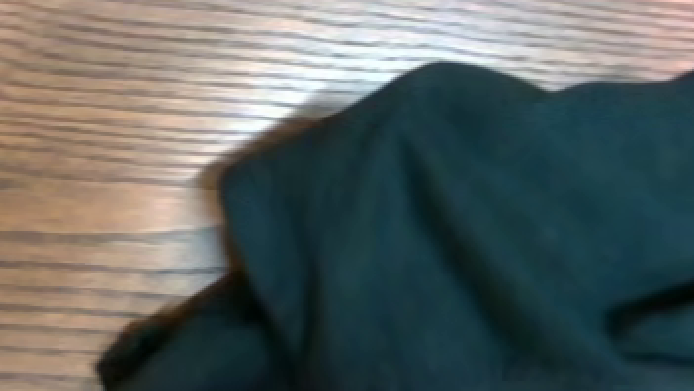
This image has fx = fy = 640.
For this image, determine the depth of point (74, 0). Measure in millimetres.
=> 193 millimetres.
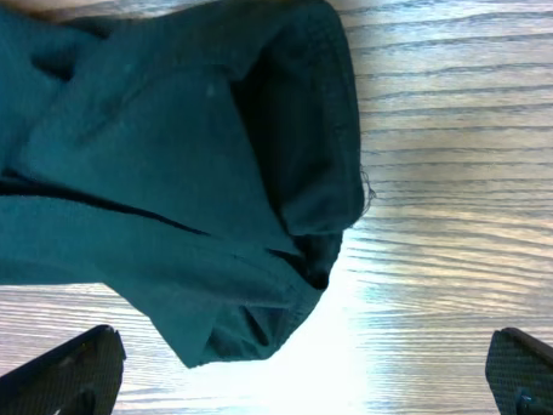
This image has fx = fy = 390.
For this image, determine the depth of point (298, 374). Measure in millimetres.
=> 277 millimetres.
